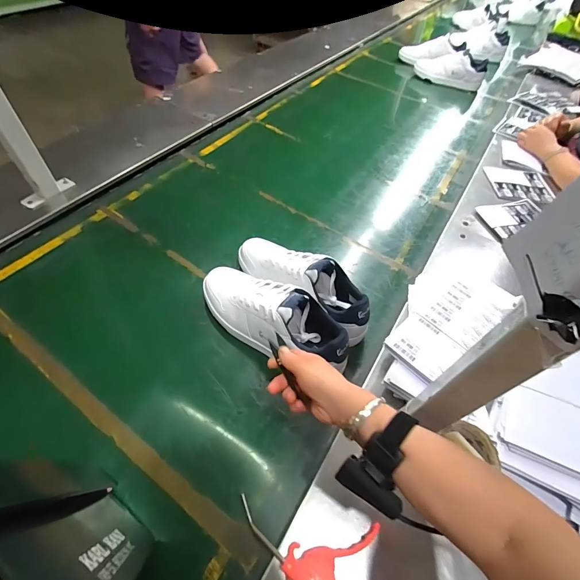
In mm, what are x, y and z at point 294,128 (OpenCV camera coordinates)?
(14, -528, 1083)

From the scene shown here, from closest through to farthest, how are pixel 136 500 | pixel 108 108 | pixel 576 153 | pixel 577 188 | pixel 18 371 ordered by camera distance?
pixel 577 188 → pixel 136 500 → pixel 18 371 → pixel 576 153 → pixel 108 108

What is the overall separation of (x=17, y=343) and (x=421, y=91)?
1.632 metres

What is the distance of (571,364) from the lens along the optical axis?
0.569 meters

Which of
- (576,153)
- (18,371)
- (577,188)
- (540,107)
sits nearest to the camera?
(577,188)

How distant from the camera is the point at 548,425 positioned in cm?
49.8

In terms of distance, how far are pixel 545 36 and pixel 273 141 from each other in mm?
1891

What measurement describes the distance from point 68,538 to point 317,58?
1.709 m

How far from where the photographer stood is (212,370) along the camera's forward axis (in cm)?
57.5

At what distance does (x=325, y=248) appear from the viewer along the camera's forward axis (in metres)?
0.787

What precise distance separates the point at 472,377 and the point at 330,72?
141.1 cm

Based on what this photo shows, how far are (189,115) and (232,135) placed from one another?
0.142m

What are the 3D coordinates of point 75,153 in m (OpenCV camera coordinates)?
(-0.538, -0.342, 0.832)

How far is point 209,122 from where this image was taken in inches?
40.38

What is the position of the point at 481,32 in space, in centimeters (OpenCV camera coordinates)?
(89.5, -120.4, 155.2)

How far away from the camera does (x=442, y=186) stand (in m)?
0.944

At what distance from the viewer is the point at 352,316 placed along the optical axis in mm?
549

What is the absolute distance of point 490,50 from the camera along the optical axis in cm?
151.6

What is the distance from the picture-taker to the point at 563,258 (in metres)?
0.216

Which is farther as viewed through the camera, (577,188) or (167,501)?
(167,501)

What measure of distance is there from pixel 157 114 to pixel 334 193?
589mm

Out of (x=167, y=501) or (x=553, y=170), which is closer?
(x=167, y=501)

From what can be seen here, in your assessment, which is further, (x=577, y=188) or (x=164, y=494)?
(x=164, y=494)
